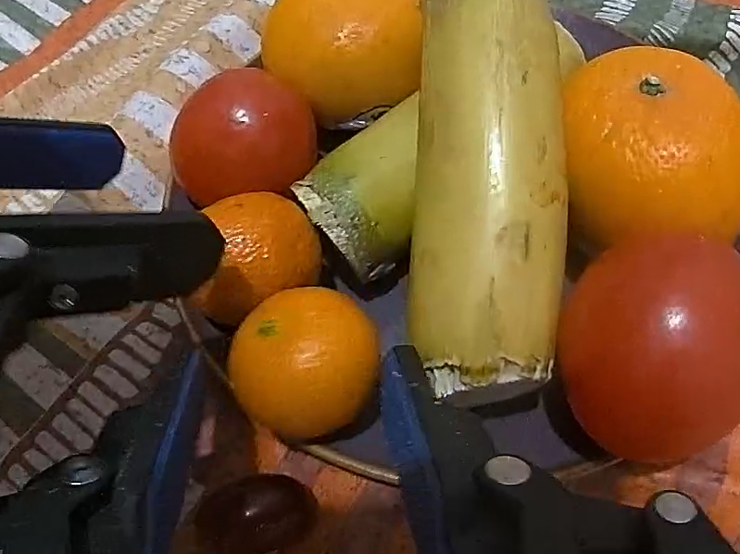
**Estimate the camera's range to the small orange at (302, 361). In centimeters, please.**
Maybe 10.9 cm.

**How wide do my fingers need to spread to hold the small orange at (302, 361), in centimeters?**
About 3.3 cm, judging by the image.

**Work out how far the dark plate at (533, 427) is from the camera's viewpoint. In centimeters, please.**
12.2 cm.

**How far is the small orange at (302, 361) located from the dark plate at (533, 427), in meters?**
Looks like 0.062 m.

